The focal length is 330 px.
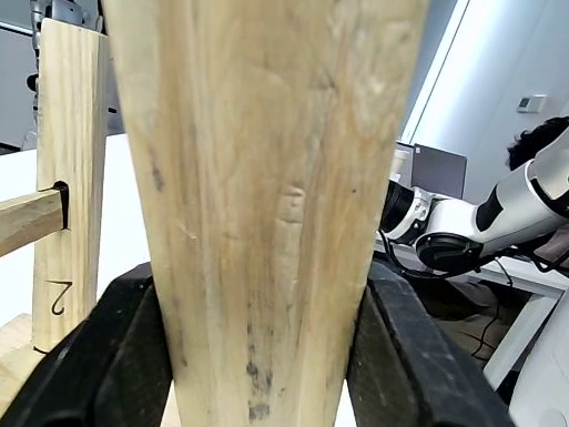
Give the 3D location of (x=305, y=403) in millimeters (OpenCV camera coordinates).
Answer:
(5, 45, 78)

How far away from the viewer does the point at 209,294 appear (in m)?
0.065

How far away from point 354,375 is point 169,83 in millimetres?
70

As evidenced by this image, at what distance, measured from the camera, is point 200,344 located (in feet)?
0.232

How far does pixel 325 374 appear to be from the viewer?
76mm

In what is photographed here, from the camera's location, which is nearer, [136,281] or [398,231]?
[136,281]

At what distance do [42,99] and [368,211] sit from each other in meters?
0.203

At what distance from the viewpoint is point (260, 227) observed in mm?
60

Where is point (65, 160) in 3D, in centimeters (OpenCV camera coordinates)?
(-12.8, -3.1, 19.5)

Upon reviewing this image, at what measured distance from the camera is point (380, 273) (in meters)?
0.078

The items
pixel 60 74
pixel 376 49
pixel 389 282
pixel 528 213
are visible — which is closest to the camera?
pixel 376 49

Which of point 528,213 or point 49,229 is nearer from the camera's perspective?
point 49,229

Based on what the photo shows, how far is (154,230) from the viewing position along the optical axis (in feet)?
0.203

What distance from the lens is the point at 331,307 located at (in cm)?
6.8

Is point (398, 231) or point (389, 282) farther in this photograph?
point (398, 231)

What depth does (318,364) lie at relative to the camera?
74 millimetres

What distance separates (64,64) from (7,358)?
0.653 ft

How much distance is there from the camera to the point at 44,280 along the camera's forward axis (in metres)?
0.211

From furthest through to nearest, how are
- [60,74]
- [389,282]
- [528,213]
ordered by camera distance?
1. [528,213]
2. [60,74]
3. [389,282]

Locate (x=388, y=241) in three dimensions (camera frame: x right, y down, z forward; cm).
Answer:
(13.7, 3.7, 44.8)
